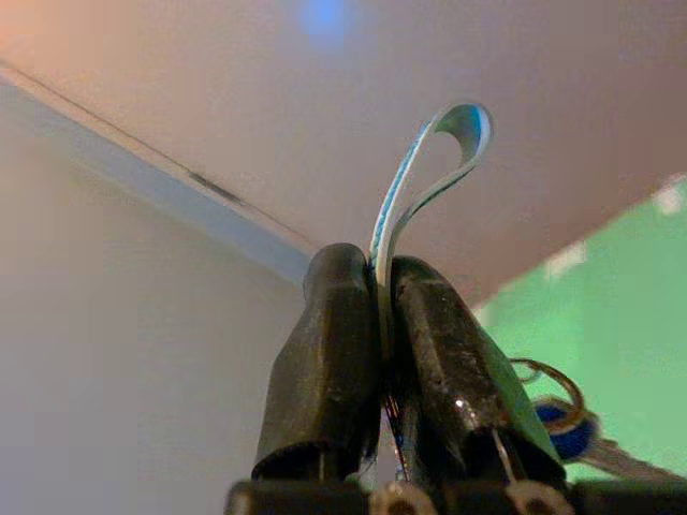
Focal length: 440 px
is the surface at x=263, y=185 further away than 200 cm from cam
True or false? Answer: false
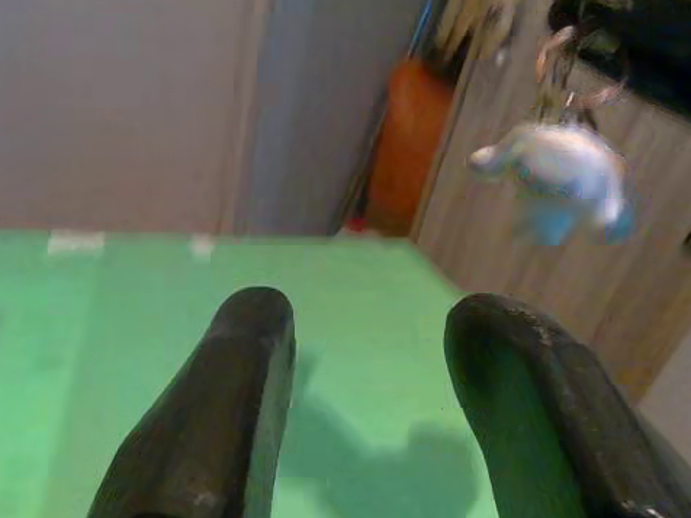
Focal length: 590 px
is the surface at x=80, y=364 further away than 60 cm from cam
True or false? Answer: false
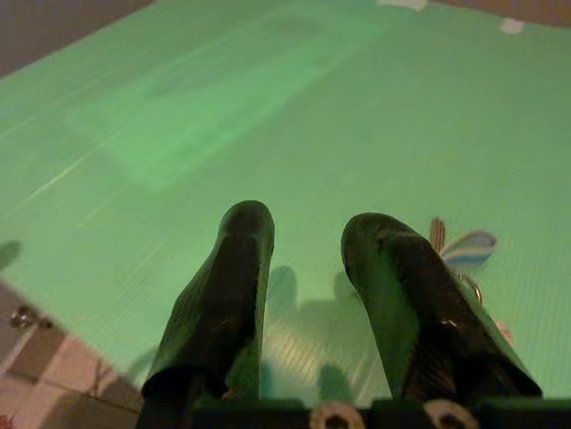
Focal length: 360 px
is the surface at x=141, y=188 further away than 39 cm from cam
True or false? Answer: false
